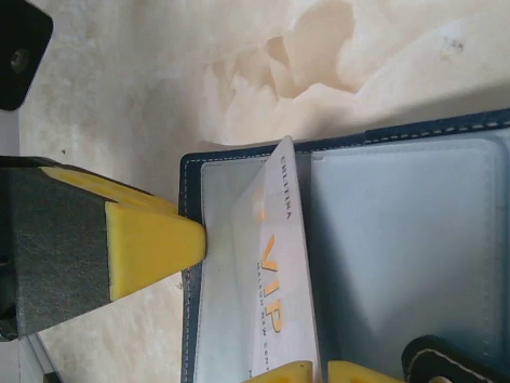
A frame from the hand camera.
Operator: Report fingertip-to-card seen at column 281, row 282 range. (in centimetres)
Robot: 3.3
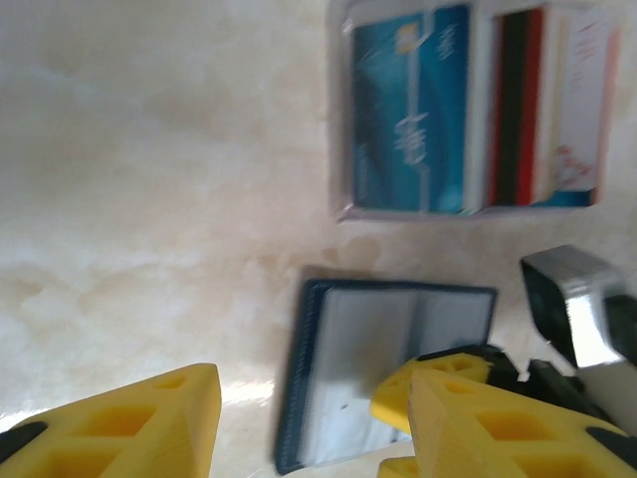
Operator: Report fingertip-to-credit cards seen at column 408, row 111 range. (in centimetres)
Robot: 13.2
